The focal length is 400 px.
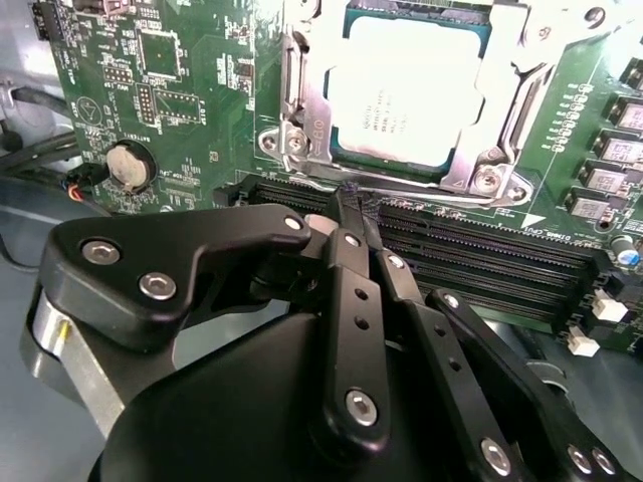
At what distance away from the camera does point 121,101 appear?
0.166 meters

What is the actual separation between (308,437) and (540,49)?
118 millimetres

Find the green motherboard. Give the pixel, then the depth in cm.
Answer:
(202, 60), 14.6 cm

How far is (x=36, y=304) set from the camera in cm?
7.3

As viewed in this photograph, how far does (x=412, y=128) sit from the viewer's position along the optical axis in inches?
5.16

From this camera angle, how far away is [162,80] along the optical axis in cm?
15.5

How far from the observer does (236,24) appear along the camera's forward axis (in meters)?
0.135

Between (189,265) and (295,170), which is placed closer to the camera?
(189,265)

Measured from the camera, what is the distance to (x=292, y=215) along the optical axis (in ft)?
0.369

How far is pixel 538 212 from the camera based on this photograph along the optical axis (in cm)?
14.3

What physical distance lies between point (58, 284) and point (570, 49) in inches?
5.52

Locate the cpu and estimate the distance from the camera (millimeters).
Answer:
[407,90], 125 millimeters

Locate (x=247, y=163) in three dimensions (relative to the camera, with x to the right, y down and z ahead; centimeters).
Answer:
(-3.0, -3.1, 16.6)

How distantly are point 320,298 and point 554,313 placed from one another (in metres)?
0.116

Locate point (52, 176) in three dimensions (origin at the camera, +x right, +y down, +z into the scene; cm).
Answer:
(-15.0, -3.5, 22.2)

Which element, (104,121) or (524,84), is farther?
(104,121)

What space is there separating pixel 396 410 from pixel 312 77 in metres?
0.105

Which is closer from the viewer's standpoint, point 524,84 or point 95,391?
point 95,391

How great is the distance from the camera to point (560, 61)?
11.6 cm
